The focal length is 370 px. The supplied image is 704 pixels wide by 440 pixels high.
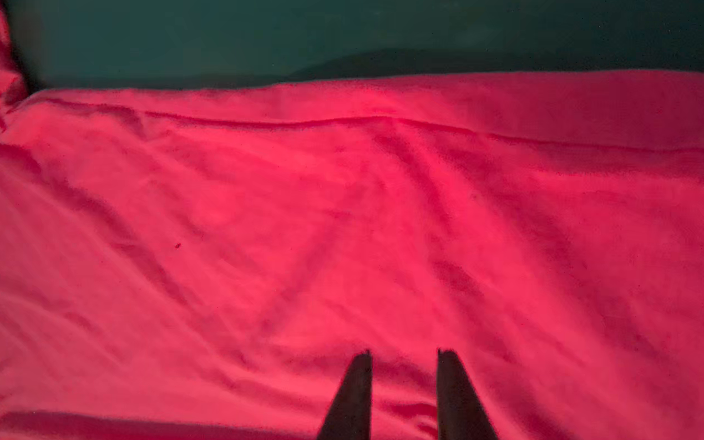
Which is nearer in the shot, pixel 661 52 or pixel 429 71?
pixel 661 52

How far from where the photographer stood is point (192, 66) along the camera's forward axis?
0.178 meters

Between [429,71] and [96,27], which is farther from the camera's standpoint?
[96,27]

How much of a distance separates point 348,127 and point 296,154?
1.12 inches

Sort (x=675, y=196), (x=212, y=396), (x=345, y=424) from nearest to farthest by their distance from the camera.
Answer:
(x=345, y=424) < (x=675, y=196) < (x=212, y=396)

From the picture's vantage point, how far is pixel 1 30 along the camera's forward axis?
0.241 metres

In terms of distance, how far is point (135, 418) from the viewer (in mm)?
303

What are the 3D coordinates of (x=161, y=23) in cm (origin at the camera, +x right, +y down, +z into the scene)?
(-9.0, -8.8, 18.0)

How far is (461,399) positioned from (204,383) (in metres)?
0.207

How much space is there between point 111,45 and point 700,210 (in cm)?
26.2

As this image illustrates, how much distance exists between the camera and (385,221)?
15.1 centimetres

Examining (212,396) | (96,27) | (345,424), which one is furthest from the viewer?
(212,396)

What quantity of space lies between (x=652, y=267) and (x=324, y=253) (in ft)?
0.402

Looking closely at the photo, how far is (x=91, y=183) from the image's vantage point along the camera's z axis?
0.804 ft

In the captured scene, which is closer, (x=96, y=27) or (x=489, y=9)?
(x=489, y=9)

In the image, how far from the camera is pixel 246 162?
7.03 inches

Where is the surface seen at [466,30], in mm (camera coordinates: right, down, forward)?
(38, -59, 114)

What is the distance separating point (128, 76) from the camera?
20.2cm

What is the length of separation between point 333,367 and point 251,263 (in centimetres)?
6.2

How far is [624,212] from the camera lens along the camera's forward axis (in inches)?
4.26

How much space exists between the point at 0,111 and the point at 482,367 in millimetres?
321

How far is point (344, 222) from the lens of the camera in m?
0.162

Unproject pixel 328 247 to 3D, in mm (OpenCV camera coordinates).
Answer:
(-9, 10, 170)
